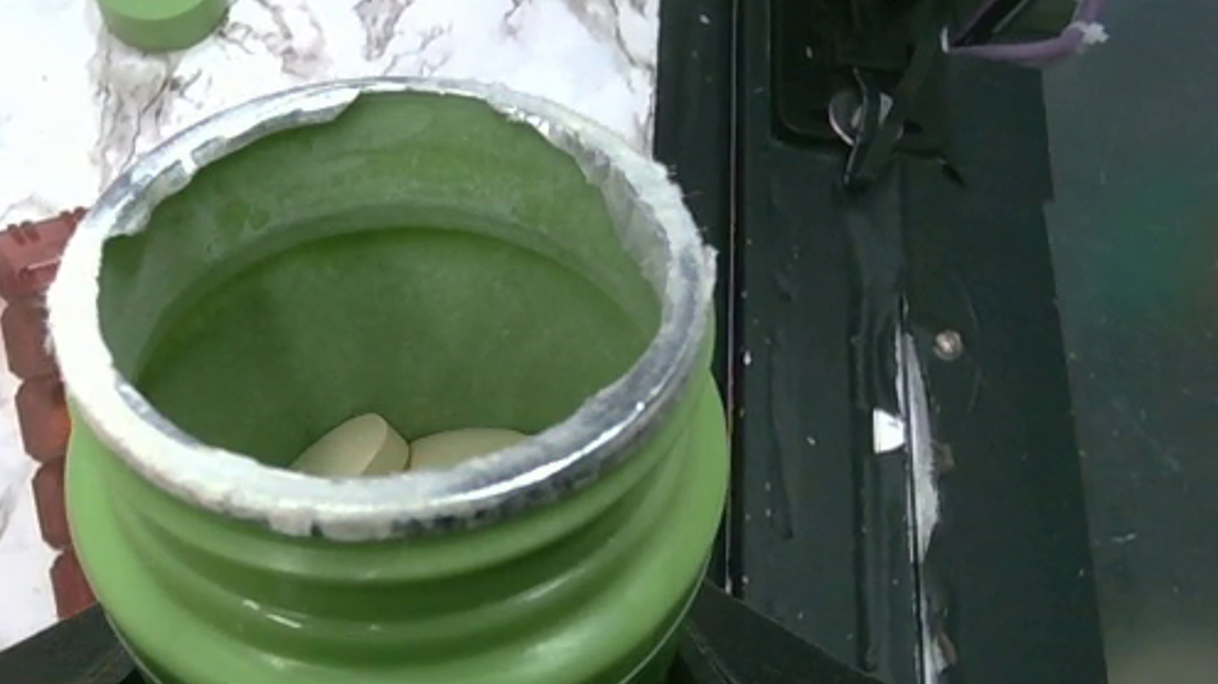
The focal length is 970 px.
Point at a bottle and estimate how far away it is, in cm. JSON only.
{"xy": [407, 670], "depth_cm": 6.1}
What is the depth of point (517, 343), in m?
0.091
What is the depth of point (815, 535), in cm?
32.8
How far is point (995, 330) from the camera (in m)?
0.357
